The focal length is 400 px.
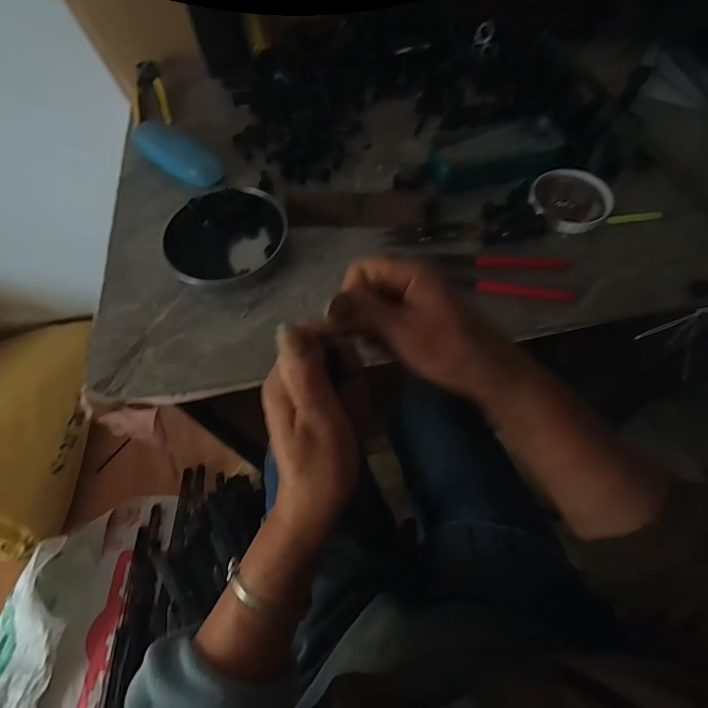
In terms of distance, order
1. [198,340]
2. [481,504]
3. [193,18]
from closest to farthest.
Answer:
1. [198,340]
2. [481,504]
3. [193,18]

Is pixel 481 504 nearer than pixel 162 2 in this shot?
Yes

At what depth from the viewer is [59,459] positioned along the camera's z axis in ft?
3.480

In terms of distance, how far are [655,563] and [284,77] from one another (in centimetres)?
73.1

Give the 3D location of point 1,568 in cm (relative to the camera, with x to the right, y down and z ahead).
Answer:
(-94.1, 57.2, 107.4)

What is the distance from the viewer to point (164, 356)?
418mm

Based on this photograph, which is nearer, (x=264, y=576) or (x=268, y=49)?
(x=264, y=576)

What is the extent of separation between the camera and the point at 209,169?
53.2 centimetres

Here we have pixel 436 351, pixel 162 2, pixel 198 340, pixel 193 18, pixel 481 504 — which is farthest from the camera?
pixel 162 2

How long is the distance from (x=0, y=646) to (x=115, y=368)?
1.053 m

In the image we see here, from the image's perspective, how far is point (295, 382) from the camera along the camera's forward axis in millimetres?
213

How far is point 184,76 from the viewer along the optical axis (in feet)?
2.206

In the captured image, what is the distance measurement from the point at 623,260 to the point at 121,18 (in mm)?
1076

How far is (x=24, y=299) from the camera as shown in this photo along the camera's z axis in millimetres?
1496

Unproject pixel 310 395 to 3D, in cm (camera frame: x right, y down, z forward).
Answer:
(-2.3, 2.2, 21.2)

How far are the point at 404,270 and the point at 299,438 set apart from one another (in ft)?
0.370

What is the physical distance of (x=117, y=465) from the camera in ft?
4.030

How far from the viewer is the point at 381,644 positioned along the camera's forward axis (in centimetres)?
35.6

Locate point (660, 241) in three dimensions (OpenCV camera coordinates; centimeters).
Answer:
(34.4, -12.7, 45.2)

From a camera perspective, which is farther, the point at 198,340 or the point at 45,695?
the point at 45,695

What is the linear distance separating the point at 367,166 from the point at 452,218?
145 mm

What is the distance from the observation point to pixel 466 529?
48.4 cm

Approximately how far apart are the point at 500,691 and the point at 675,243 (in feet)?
1.559
